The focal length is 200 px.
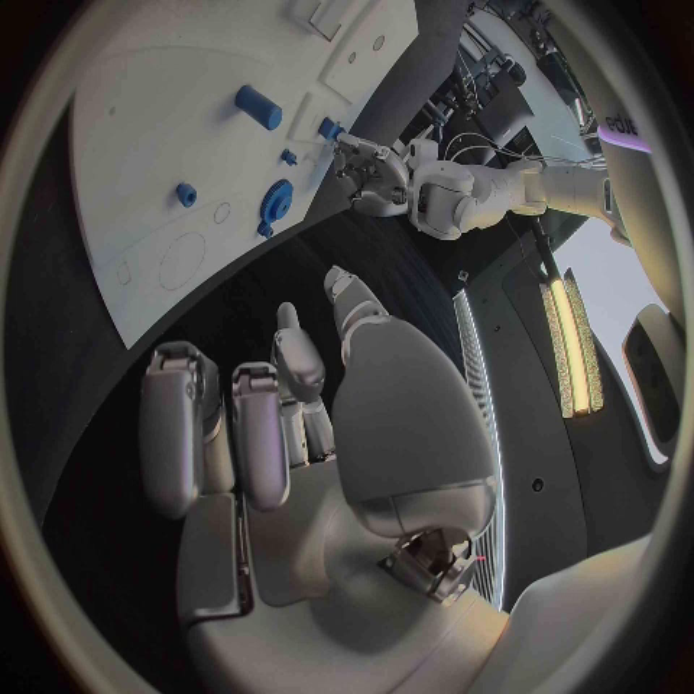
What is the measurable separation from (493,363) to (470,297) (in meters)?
1.148

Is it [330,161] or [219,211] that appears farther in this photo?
[330,161]

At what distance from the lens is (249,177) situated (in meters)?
0.175

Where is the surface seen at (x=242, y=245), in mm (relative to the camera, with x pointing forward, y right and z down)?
(257, -149, -123)

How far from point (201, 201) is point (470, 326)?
8.138ft

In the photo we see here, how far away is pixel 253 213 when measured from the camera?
23.2cm

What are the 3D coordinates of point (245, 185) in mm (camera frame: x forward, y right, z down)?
(179, -110, -148)

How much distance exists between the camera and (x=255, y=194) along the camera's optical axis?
0.207 meters

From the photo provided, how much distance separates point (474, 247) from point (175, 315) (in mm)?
3145

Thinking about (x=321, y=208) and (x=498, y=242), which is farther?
(x=498, y=242)

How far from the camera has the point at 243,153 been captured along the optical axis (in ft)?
0.469

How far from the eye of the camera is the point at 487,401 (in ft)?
4.214

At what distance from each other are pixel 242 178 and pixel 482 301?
2.643 meters

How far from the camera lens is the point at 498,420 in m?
1.131

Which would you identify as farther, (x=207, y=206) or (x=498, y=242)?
(x=498, y=242)

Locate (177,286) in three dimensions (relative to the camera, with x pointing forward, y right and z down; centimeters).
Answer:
(17.7, -19.3, -5.6)

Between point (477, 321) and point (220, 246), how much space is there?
244.4 cm

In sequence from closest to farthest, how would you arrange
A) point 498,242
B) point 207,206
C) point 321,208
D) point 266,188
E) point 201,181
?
point 201,181 < point 207,206 < point 266,188 < point 321,208 < point 498,242

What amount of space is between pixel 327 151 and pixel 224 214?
0.665ft

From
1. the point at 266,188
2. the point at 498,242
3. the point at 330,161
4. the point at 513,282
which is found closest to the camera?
the point at 266,188

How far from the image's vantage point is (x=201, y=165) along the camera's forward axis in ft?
0.362

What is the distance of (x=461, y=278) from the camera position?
2.445 m

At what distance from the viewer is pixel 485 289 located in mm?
2080
